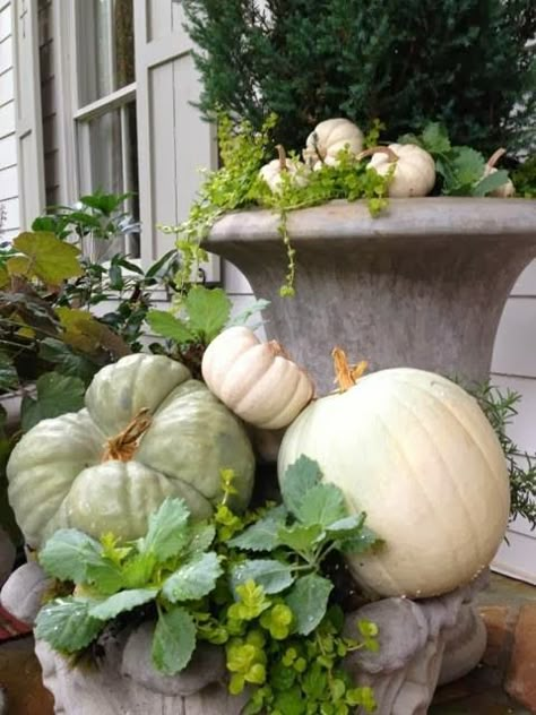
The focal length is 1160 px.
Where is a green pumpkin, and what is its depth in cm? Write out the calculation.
Location: (143, 463)
Edges: (9, 494), (235, 418)
Apparent span = √((235 - 9)² + (494 - 418)²) = 238 px
True span ≈ 24.9 cm
Distance from the camera = focal length × true span / apparent span = 1160 × 24.9 / 238 = 121.4 cm
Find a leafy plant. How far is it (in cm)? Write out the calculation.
Location: (225, 593)
Edges: (45, 569), (374, 627)
Apparent span = √((374 - 45)² + (627 - 569)²) = 334 px
True span ≈ 31.5 cm
Distance from the camera = focal length × true span / apparent span = 1160 × 31.5 / 334 = 109.4 cm
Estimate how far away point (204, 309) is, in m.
1.360
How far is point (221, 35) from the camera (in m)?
1.622
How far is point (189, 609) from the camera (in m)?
1.089
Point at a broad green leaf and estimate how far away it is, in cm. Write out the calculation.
Location: (89, 333)
Edges: (55, 311), (128, 354)
Apparent span = √((128 - 55)² + (354 - 311)²) = 85 px
True span ≈ 11.9 cm
Distance from the camera = focal length × true span / apparent span = 1160 × 11.9 / 85 = 162.4 cm
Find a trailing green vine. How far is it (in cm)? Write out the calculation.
Location: (258, 194)
Edges: (161, 227), (387, 178)
Apparent span = √((387 - 161)² + (227 - 178)²) = 231 px
True span ≈ 32.2 cm
Distance from the camera = focal length × true span / apparent span = 1160 × 32.2 / 231 = 161.7 cm
